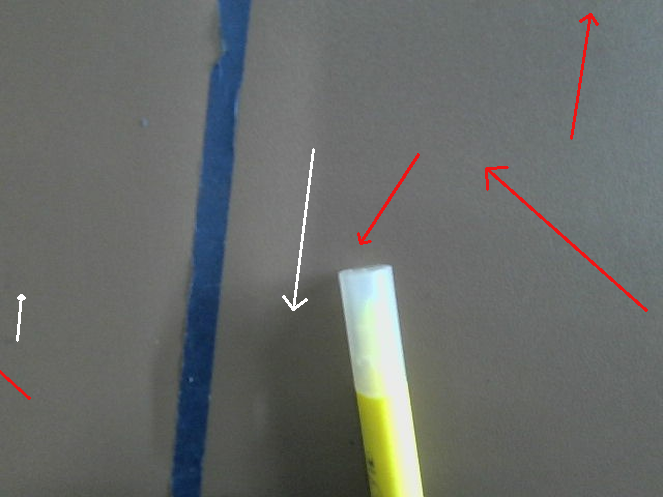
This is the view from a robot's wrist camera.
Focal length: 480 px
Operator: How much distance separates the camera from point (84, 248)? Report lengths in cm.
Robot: 15.0
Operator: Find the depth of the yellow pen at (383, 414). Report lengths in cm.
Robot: 13.4
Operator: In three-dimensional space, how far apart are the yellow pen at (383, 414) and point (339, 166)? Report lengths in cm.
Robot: 7.3
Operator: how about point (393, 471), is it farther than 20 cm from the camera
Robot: no
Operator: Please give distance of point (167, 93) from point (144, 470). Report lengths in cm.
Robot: 12.0
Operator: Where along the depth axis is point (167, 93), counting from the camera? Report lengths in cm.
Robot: 14.6
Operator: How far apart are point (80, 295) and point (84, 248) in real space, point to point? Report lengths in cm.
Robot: 1.5
